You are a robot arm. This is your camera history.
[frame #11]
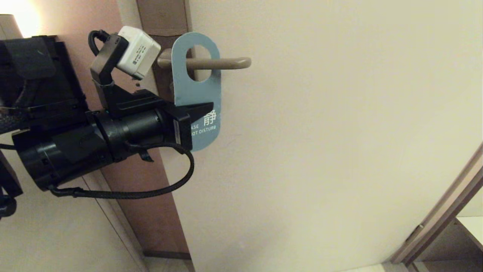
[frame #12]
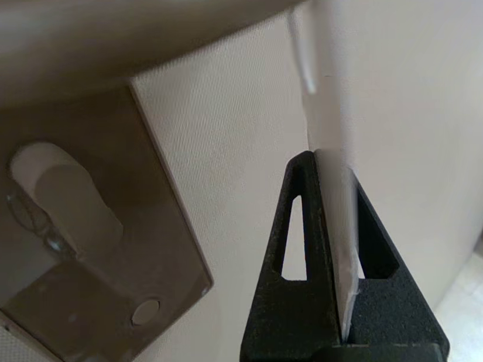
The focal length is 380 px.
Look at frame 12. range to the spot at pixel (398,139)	0.492 m.
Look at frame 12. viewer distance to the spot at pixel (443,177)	0.674 m.
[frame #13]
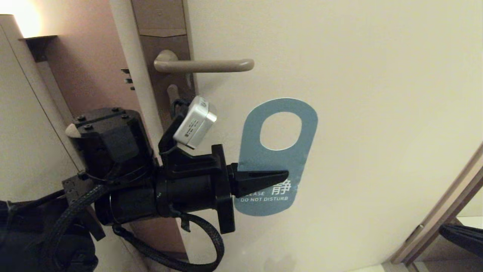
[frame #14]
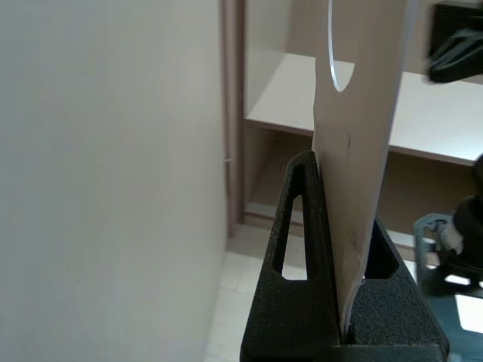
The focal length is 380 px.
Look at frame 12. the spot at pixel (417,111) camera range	0.492 m.
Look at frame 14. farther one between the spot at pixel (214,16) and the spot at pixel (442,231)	The spot at pixel (214,16).
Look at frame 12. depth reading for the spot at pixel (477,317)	0.965 m.
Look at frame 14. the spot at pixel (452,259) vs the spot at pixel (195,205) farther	The spot at pixel (195,205).
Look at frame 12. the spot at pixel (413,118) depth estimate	0.493 m.
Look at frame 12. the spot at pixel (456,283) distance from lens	1.043 m.
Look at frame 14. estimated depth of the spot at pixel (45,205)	0.391 m.
